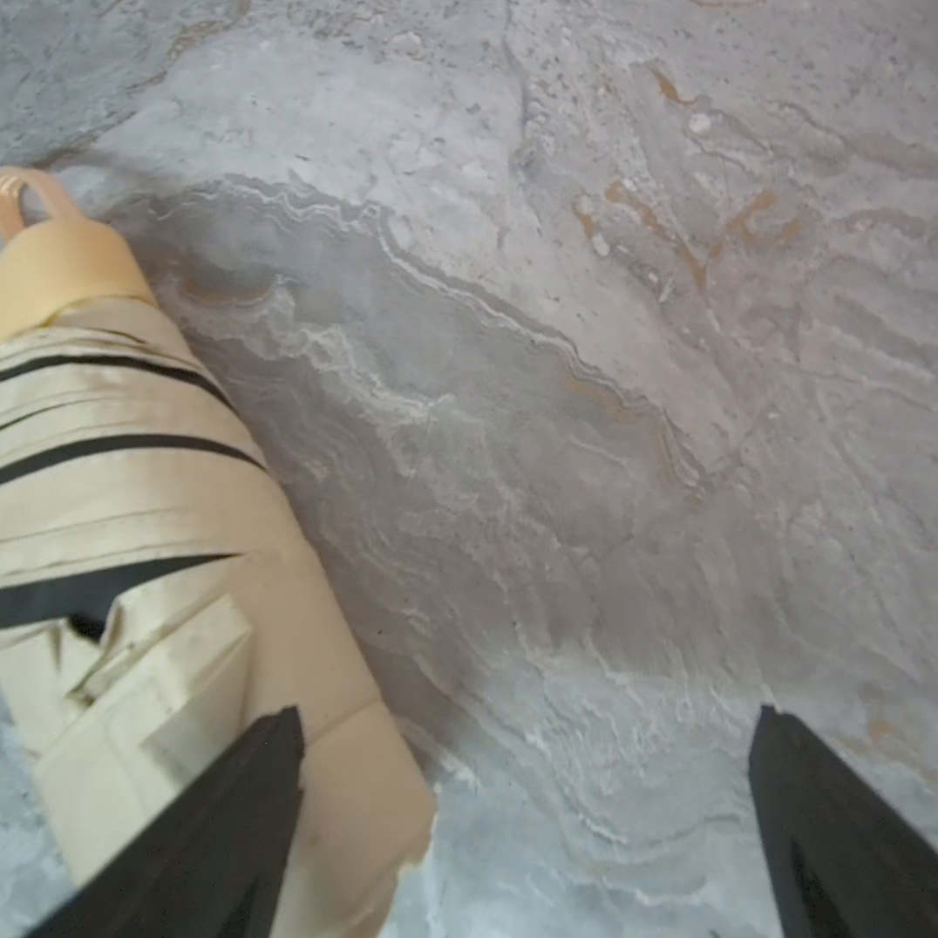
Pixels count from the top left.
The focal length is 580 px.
**Left/right offset of the cream black-striped folded umbrella at pixel 137,529 with respect to the end effector? I need it in cm.**
7.6 left

**What's the forward offset of the cream black-striped folded umbrella at pixel 137,529 from the fingertips along the tool axis? I need it in cm. Number only.**
2.7

**In the wrist cam view, is the cream black-striped folded umbrella at pixel 137,529 up or down from where the gripper points, and by how much? I need it in cm.**
2.0 up

